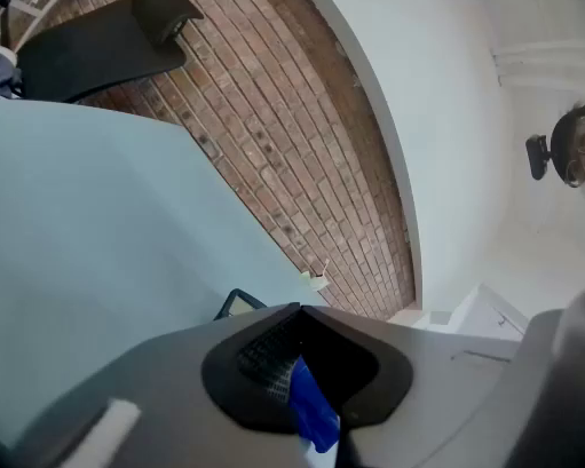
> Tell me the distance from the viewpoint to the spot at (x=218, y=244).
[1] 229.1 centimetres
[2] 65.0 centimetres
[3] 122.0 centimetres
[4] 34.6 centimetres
4
